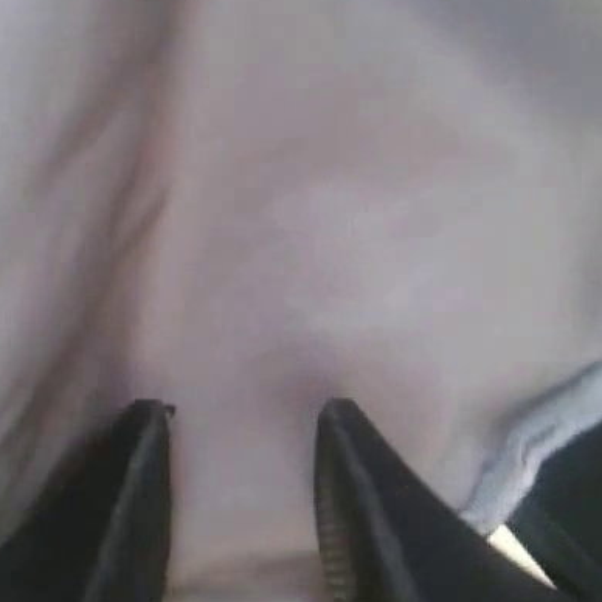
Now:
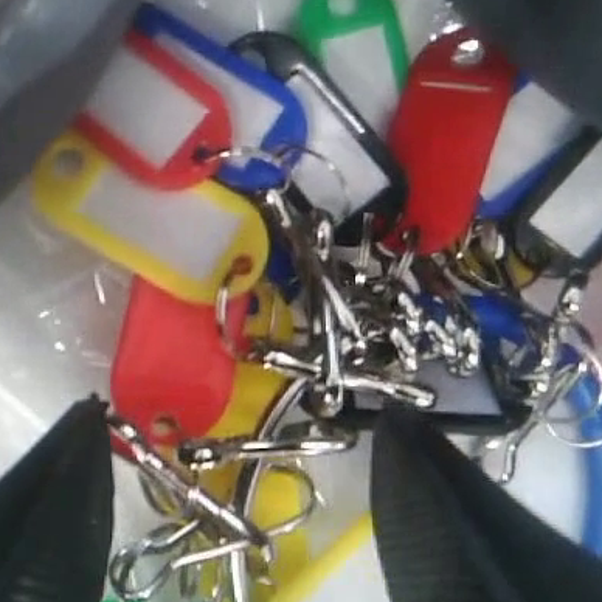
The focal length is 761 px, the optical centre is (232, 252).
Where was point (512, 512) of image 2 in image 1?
on the gripper
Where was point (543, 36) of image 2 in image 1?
out of view
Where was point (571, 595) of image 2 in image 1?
on the gripper
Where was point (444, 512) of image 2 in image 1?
on the gripper
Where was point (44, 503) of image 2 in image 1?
on the gripper
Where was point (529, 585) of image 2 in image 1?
on the gripper
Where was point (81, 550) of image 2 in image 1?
on the gripper
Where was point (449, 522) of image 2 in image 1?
on the gripper
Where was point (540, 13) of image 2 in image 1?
out of view
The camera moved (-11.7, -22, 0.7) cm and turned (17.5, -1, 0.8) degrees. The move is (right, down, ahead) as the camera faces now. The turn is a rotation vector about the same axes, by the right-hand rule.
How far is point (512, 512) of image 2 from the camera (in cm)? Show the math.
In image 1: it moves with the camera, so can't triangulate
Depth by eye ~ 8.4 cm
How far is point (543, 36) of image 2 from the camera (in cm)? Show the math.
In image 1: out of view, so can't triangulate
Depth by eye ~ 12.6 cm
